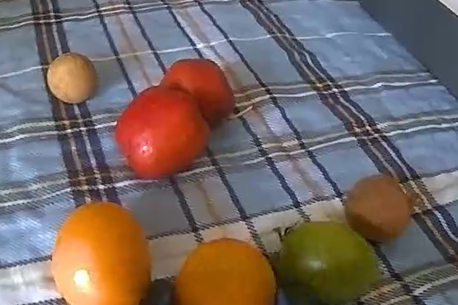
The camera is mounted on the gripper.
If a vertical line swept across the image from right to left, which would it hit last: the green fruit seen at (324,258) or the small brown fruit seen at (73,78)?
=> the small brown fruit
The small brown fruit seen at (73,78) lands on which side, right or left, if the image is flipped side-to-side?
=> right
